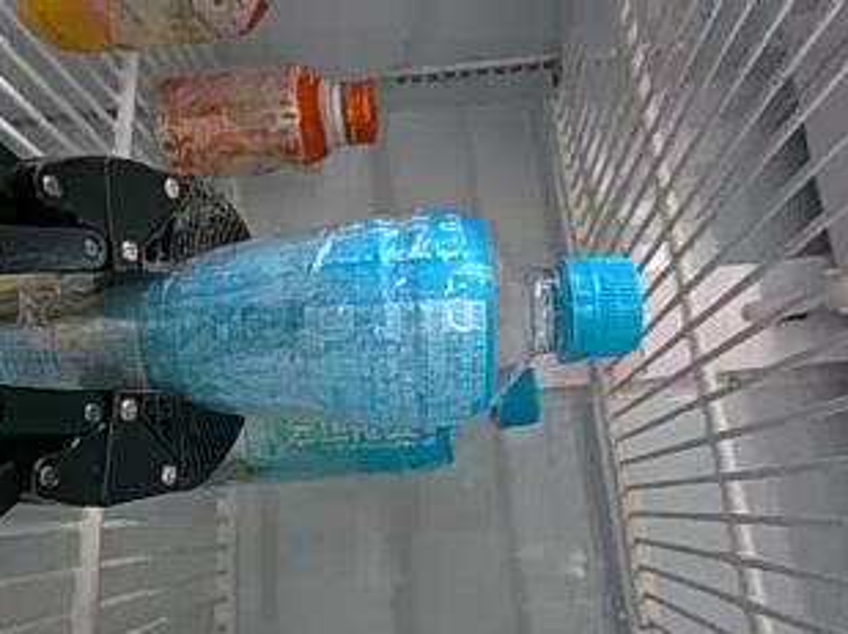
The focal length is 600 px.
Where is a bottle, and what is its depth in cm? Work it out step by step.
Position in the image: (251, 119)
Opposite edges: (157, 120), (377, 120)
Size in the image = 377 - 157 = 220 px
Physical size ≈ 12.7 cm
Depth = focal length × physical size / size in the image = 600 × 12.7 / 220 = 34.6 cm
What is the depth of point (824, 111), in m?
0.455
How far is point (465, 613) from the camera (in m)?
0.421
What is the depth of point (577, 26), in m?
0.425
